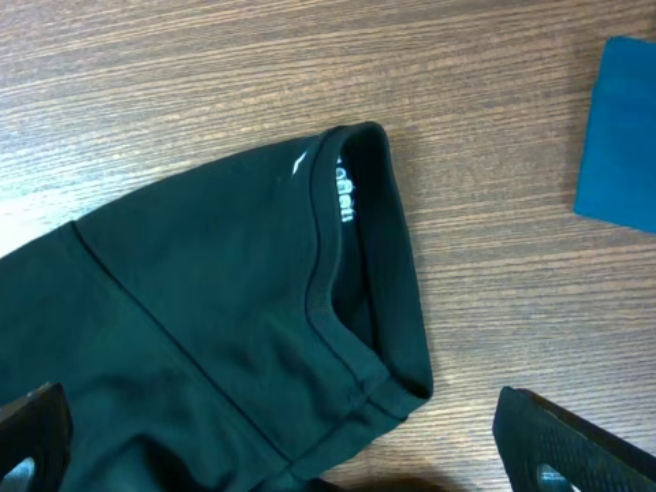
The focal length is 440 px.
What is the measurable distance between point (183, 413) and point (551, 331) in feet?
0.589

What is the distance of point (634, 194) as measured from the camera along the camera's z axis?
0.205 meters

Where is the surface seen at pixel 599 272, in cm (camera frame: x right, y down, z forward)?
(12.3, 1.2, 21.0)

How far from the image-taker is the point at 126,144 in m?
0.232

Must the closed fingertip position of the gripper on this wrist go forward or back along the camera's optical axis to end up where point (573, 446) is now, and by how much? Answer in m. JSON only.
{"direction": "back", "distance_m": 0.020}

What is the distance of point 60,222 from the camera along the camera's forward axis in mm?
233

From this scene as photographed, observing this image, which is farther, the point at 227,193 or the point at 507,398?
the point at 227,193

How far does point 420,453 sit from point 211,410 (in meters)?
0.102

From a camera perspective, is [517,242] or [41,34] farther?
[41,34]

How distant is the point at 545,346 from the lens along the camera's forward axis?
0.689ft

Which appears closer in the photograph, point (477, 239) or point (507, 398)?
point (507, 398)

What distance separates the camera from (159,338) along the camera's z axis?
0.218 m

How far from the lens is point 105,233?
221 millimetres

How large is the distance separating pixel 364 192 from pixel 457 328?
3.08 inches

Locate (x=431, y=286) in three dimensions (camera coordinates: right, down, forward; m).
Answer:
(0.049, 0.019, 0.216)

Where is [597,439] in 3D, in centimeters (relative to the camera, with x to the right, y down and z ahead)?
(4.2, 3.0, 7.2)

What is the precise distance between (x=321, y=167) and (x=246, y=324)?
3.35 inches

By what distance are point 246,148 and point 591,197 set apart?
16.3 cm

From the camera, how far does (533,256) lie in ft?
0.698

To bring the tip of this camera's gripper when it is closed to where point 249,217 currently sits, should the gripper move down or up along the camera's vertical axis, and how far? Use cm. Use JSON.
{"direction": "up", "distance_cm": 4.8}

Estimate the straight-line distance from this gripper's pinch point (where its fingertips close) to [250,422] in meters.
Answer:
0.133

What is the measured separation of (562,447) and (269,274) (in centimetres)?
15.5

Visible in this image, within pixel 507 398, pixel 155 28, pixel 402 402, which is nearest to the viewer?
pixel 507 398

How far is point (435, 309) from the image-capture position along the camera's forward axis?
21.5cm

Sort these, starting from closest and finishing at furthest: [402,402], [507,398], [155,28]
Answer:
[507,398] < [402,402] < [155,28]

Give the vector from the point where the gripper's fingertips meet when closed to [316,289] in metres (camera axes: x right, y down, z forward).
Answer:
(0.002, -0.014, 0.119)

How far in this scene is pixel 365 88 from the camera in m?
0.224
